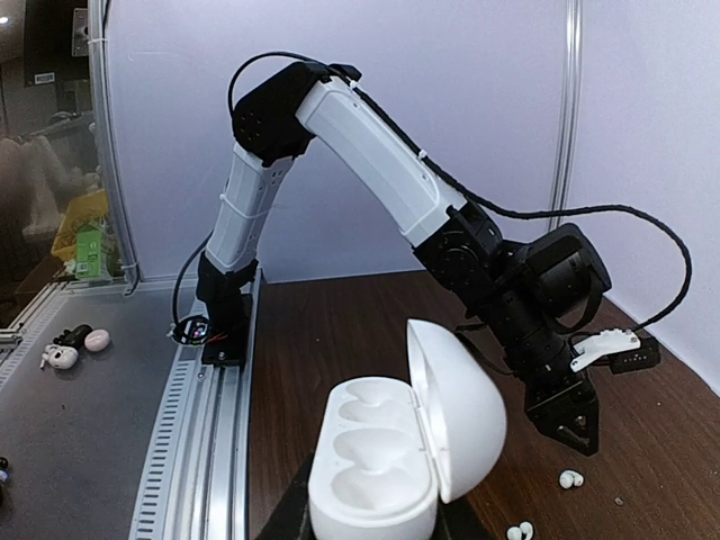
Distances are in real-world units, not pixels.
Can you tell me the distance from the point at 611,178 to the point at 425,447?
2.751 feet

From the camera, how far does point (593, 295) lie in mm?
284

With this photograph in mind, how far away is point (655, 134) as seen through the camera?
0.551 meters

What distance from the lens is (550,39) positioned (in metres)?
0.699

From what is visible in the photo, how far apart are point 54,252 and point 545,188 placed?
1286 millimetres

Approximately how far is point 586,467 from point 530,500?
0.090 meters

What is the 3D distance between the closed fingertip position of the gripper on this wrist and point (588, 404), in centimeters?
30.0

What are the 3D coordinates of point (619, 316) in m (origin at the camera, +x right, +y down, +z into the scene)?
(0.503, 0.097, 0.638)

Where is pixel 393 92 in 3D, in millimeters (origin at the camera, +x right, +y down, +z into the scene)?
(55, -345, 702)

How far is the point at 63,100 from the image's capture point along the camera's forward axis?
2.003 ft

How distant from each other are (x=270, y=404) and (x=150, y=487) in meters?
0.193

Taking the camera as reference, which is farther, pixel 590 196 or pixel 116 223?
pixel 590 196

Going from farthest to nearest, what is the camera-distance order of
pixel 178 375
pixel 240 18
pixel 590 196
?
pixel 590 196
pixel 240 18
pixel 178 375

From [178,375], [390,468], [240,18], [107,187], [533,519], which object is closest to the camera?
[390,468]

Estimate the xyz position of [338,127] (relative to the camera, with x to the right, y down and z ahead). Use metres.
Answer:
(-0.025, -0.129, 0.337)

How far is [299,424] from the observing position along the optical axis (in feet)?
1.445

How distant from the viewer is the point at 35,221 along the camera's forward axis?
3.210 feet

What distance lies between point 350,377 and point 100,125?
26.23 inches

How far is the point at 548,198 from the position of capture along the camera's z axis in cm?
87.8

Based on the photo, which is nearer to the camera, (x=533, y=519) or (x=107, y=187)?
(x=533, y=519)

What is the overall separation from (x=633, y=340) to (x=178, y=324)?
2.173ft

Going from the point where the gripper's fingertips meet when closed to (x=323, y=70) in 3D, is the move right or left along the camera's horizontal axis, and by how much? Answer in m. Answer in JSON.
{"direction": "left", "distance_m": 0.041}

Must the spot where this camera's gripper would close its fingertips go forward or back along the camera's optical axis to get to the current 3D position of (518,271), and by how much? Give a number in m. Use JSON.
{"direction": "forward", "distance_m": 0.220}

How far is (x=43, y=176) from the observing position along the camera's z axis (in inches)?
37.57

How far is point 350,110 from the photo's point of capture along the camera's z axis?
12.89 inches

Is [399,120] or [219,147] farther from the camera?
[399,120]

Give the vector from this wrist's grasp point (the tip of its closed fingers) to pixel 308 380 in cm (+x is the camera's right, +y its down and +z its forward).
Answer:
(-8.0, 10.3, 42.0)
